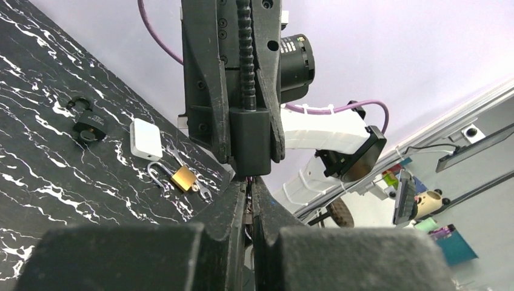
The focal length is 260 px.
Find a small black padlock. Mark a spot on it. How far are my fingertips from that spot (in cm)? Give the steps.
Where the fingertips would meet: pixel (248, 179), depth ≈ 14.9 cm
Small black padlock: pixel (90, 127), depth ≈ 52.1 cm
Ahead = object depth - fingertip depth = 52.1 - 14.9 = 37.2 cm
Right of the fingertips ≈ -32.3 cm
Down from the fingertips ≈ -6.0 cm
Total distance = sqrt(ahead^2 + right^2 + down^2) = sqrt(37.2^2 + (-32.3)^2 + (-6.0)^2) = 49.6 cm
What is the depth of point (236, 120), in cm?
11.9
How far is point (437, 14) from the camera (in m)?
0.644
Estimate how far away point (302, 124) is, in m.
0.363
